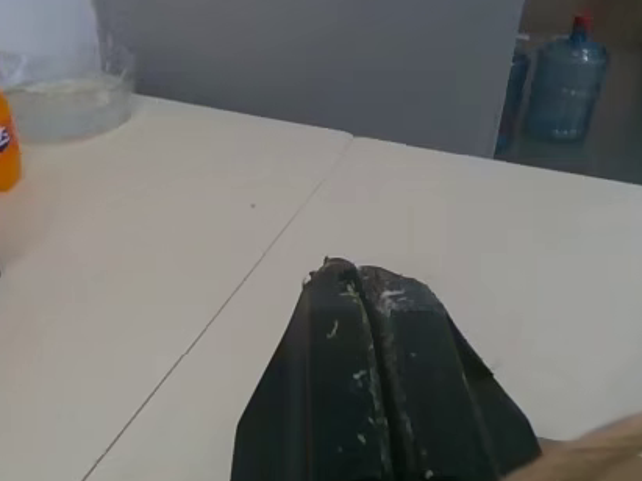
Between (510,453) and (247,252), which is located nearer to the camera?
(510,453)

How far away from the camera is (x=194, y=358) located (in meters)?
0.39

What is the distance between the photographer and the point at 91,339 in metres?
0.41

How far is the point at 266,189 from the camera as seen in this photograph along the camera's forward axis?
581 millimetres

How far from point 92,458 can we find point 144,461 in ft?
0.09

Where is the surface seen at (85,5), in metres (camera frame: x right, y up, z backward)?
(-0.324, 0.322, -0.833)

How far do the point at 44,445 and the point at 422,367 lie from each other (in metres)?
0.33

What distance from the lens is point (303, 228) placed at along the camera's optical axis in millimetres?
525

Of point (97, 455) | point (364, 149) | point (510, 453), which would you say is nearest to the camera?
point (510, 453)

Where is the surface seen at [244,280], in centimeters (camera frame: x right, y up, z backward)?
(-5.8, -3.0, -46.2)

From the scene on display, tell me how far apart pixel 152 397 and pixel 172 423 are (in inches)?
1.01

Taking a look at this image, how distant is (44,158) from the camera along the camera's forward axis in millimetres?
627

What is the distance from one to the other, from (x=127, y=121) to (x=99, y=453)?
0.47 metres

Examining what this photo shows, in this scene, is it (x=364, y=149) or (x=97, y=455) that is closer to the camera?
(x=97, y=455)

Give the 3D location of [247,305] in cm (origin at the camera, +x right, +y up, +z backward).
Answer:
(-5.3, -4.6, -43.9)

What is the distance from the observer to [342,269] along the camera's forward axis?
0.08 metres

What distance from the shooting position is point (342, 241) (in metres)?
0.51

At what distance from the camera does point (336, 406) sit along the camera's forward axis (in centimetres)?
6.3

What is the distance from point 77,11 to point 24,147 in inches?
10.47

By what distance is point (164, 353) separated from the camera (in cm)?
39.7

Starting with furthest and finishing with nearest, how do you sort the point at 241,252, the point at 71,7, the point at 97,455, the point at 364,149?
the point at 71,7, the point at 364,149, the point at 241,252, the point at 97,455

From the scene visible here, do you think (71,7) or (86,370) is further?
(71,7)

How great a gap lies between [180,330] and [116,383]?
0.06 metres
